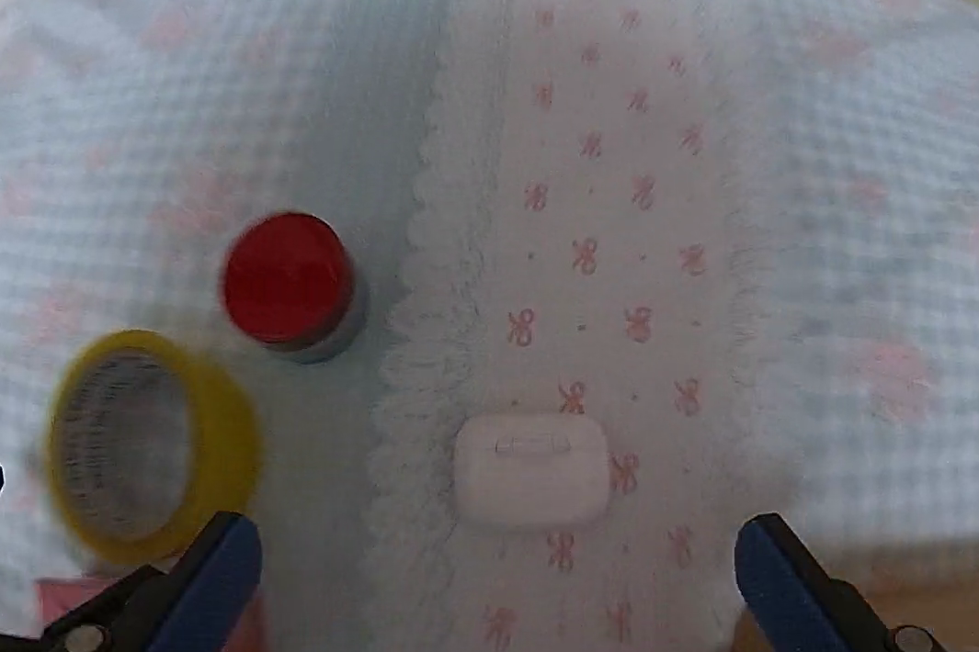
(1) In a y-up frame laid over the photo, is the y component of the offset vector from the tape roll toward the jar positive or negative?
Solution: Positive
(2) To bring the tape roll to the middle of the view, should the viewport pan left or right?
Solution: Left
(3) If a horizontal line swept up the image from its bottom edge, which would it touch first, the tape roll or the jar?
Solution: The tape roll
